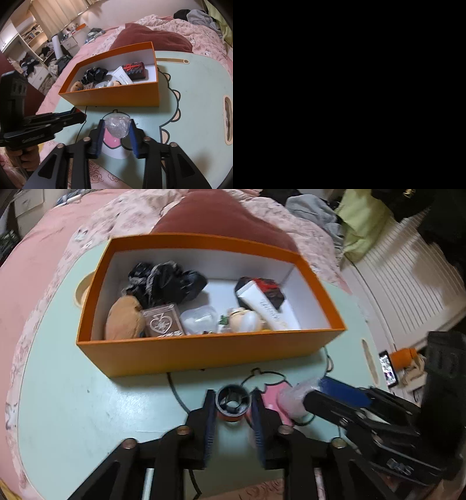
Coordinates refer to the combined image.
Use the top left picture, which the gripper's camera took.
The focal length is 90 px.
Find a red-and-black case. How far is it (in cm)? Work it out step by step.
Location: (134, 69)
Opposite edges: (125, 72), (145, 70)
Apparent size = sqrt((145 - 125)^2 + (72 - 70)^2) = 20 px
Physical size: about 4.4 cm
Depth = focal length * physical size / apparent size = 90 * 4.4 / 20 = 19.8 cm
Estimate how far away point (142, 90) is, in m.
0.117
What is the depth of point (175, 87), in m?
0.145
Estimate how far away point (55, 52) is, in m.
1.183
